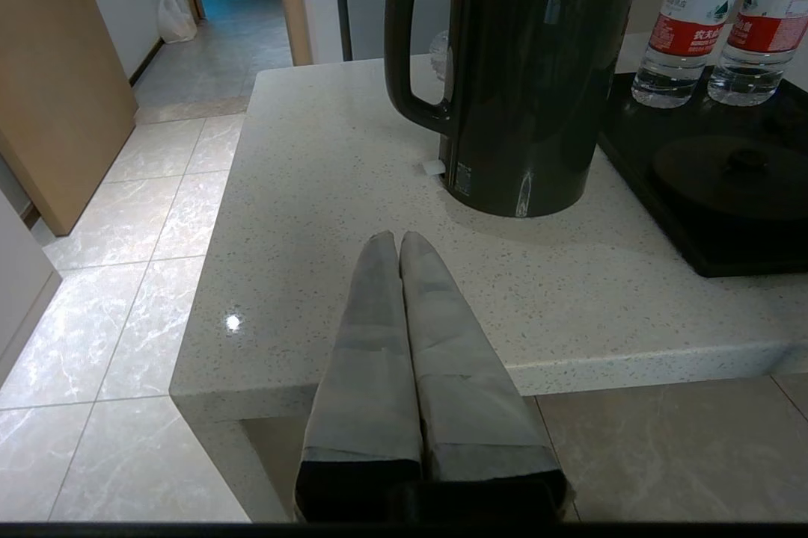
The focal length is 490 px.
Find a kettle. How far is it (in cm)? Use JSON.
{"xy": [521, 104], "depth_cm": 37.9}
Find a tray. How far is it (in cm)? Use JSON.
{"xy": [711, 253], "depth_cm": 37.5}
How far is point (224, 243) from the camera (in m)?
0.441
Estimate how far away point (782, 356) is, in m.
0.338
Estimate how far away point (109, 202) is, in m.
2.145
